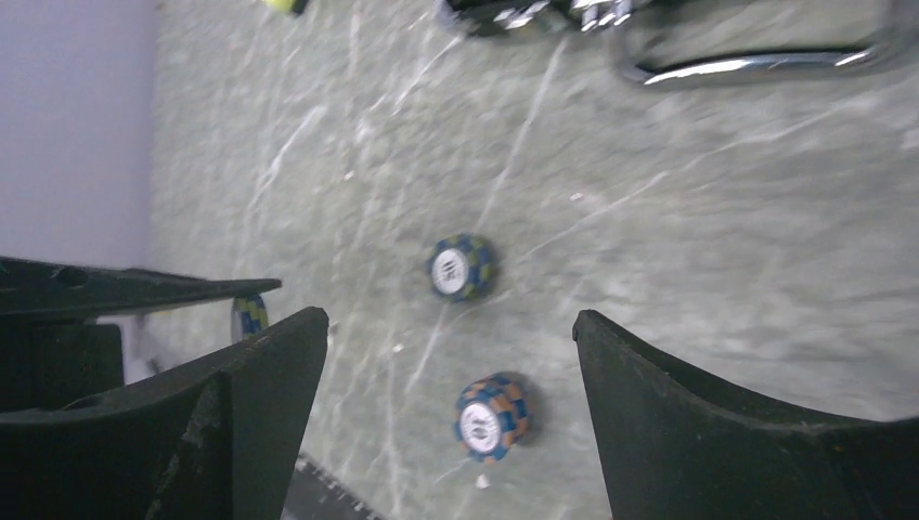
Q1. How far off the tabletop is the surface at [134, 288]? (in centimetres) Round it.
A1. Its height is 17 centimeters.

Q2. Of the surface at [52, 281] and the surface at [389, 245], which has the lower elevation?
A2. The surface at [389, 245] is lower.

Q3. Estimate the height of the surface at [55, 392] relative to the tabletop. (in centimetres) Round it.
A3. It's 19 centimeters up.

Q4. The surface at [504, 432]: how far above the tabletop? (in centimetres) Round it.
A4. Its height is 2 centimeters.

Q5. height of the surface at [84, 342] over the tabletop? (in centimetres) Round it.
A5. Its height is 19 centimeters.

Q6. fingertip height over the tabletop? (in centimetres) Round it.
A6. The drop is 11 centimeters.

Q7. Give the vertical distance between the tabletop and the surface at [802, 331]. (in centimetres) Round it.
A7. Its height is 0 centimeters.

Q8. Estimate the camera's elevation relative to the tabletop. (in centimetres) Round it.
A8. It's 22 centimeters up.

